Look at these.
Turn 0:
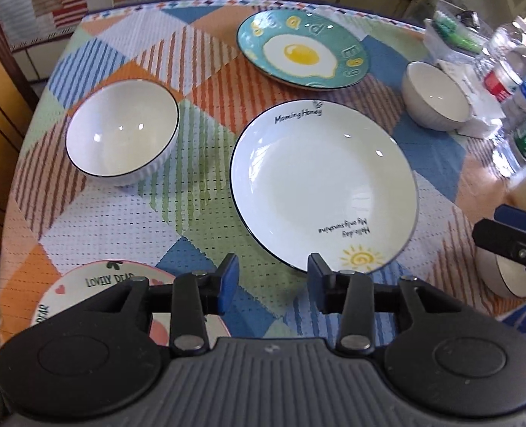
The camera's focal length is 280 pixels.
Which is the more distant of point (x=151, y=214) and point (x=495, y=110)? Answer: I think point (x=495, y=110).
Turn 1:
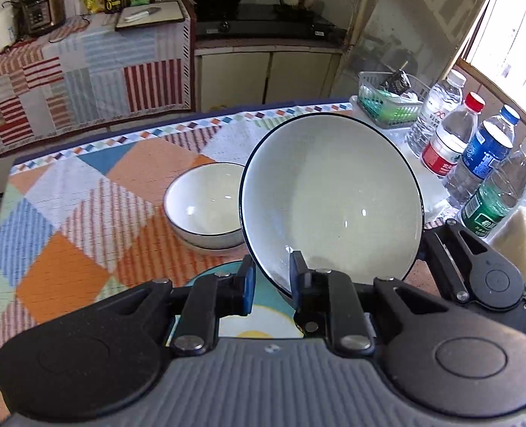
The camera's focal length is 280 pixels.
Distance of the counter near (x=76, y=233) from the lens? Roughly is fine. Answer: Maybe 35 centimetres.
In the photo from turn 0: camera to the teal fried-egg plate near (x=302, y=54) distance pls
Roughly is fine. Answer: The depth is 37 centimetres.
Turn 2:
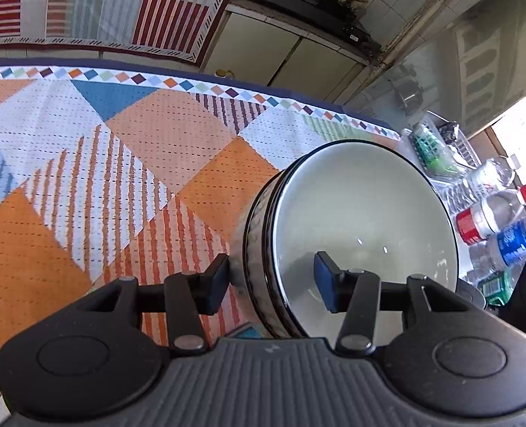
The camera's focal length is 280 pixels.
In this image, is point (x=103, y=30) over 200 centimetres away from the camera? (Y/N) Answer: N
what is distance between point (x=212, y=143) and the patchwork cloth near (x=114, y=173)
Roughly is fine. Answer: About 12 centimetres.
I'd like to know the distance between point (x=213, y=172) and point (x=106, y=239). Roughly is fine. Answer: Close to 14 centimetres.
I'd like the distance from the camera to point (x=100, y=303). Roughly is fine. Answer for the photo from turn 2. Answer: It's about 8 centimetres away.
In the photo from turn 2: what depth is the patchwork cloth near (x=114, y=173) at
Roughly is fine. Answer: It's 25 centimetres away.
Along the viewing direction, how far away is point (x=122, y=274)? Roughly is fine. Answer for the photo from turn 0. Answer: Estimated at 22 centimetres.
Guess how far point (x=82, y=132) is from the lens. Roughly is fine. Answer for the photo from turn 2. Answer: 25 centimetres.
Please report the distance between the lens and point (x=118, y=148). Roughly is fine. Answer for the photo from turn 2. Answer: It's about 27 centimetres away.
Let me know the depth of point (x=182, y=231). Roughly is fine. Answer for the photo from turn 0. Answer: It's 27 centimetres away.
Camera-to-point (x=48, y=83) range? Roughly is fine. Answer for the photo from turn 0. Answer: It's about 31 centimetres away.
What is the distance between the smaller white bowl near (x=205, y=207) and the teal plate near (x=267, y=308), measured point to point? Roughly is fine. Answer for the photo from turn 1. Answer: Close to 15 centimetres.
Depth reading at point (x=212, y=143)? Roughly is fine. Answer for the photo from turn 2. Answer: Around 33 centimetres.
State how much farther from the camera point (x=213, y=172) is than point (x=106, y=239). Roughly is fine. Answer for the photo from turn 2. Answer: Roughly 8 centimetres farther from the camera.
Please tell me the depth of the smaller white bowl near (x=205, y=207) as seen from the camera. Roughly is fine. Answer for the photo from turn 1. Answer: The camera is 36 centimetres from the smaller white bowl near (x=205, y=207).
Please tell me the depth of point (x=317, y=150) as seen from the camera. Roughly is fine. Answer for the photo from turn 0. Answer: Approximately 31 centimetres.
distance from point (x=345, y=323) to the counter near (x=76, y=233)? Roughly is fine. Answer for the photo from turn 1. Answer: About 40 centimetres, straight-line.
